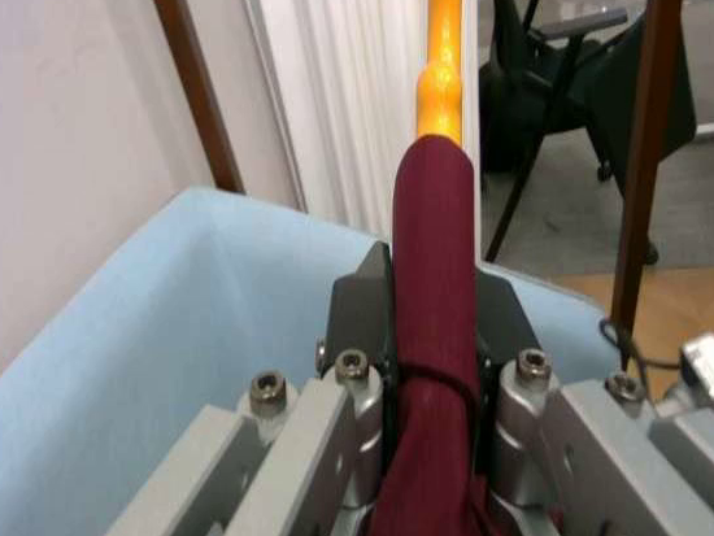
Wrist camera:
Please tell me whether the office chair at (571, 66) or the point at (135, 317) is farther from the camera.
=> office chair at (571, 66)
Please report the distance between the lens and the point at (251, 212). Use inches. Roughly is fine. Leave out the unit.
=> 30
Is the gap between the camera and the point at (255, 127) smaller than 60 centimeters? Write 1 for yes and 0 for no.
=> 0
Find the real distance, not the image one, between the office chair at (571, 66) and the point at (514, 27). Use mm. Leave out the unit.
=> 218
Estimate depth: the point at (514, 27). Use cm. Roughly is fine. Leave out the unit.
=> 127
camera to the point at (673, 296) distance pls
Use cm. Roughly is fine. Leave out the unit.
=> 130
